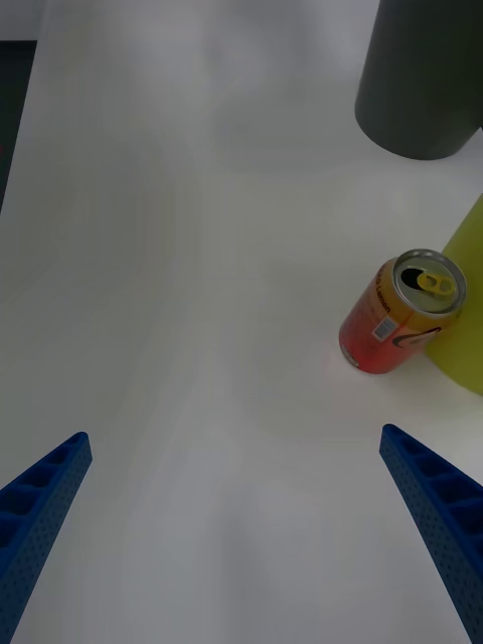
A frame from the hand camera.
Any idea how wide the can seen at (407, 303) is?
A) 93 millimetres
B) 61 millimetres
B
